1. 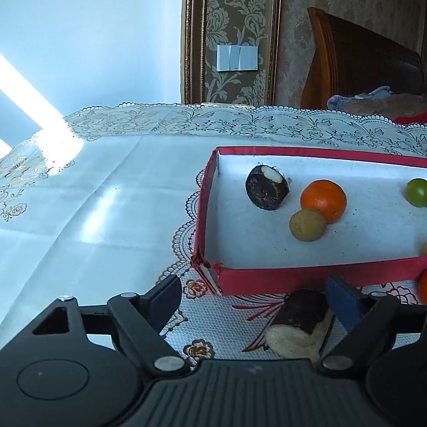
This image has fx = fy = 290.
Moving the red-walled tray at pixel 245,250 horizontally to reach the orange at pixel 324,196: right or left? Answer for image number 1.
right
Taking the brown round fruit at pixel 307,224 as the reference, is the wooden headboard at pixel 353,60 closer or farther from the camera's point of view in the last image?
farther
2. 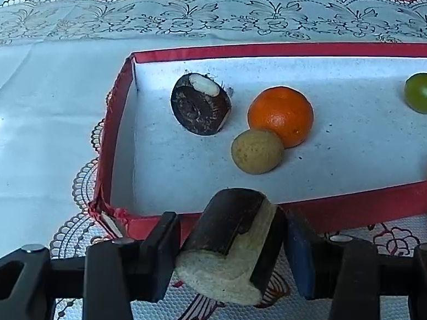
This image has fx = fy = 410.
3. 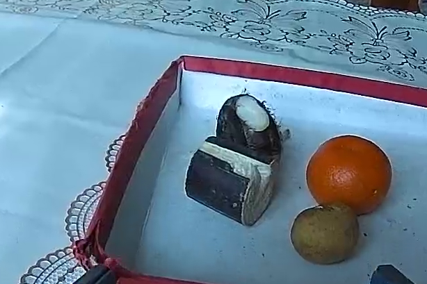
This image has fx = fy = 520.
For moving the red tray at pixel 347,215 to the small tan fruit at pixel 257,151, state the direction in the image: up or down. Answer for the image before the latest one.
up
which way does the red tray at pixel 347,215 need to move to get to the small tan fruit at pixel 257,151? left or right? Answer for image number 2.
left
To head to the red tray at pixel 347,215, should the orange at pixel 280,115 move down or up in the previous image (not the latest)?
down
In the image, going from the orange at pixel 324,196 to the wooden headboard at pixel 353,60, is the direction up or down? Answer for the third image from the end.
up
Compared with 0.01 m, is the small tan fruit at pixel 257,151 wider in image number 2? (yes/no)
yes
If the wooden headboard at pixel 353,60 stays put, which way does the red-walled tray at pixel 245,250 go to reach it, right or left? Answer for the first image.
right
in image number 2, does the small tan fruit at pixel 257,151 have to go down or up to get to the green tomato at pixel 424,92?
up
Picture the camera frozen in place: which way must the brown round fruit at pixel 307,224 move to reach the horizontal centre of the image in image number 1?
left
